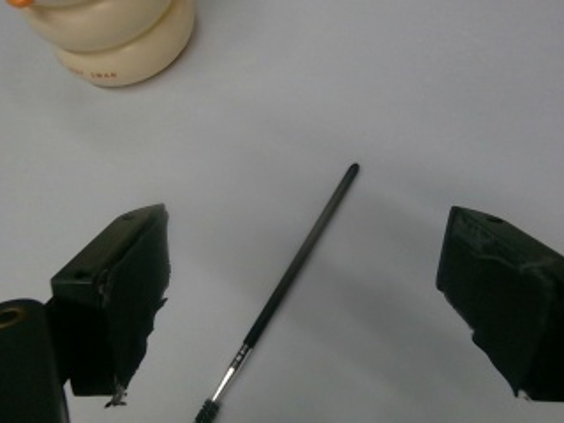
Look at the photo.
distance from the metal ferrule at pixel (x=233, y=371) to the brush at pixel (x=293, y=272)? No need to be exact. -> about 6 cm
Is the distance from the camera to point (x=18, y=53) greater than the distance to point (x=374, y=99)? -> yep
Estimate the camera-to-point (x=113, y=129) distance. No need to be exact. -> about 25 cm
